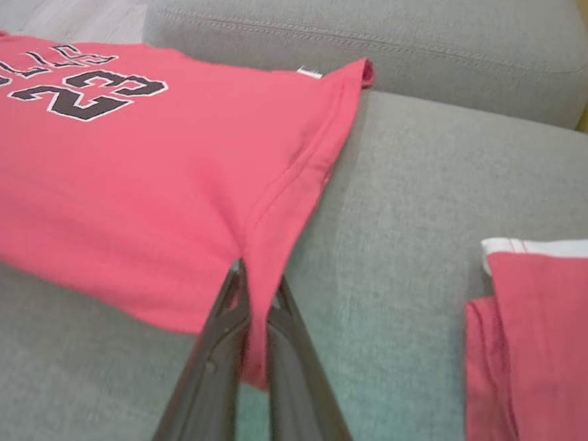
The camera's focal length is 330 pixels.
Work out how far the folded jersey near 577,348 is from the camera's viewpoint. In centimeters, please.
13.1 cm
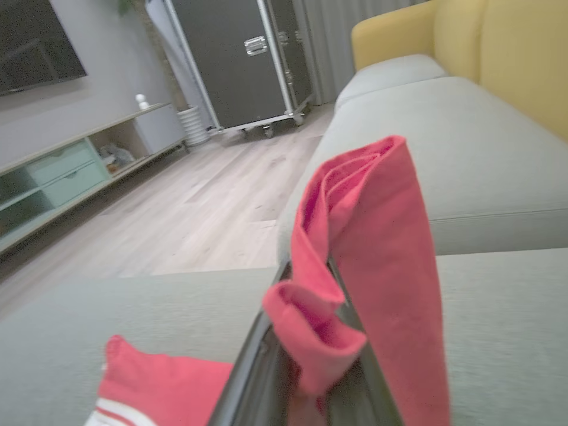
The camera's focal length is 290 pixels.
Work out how far the red garment near 381,236 is from the camera's viewpoint. In centimeters, please.
11.8 cm
